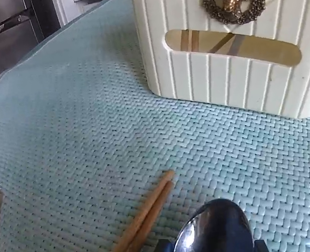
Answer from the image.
What distance separates the point at (178, 151) from the cream utensil holder at (241, 32)? A rough figure will do. Answer: 9cm.
What distance separates the point at (73, 58) from the point at (154, 48)? A rough figure will do. Answer: 21cm.
What distance separates the point at (234, 180) from the point at (61, 64)? A rough figure will do. Answer: 31cm.
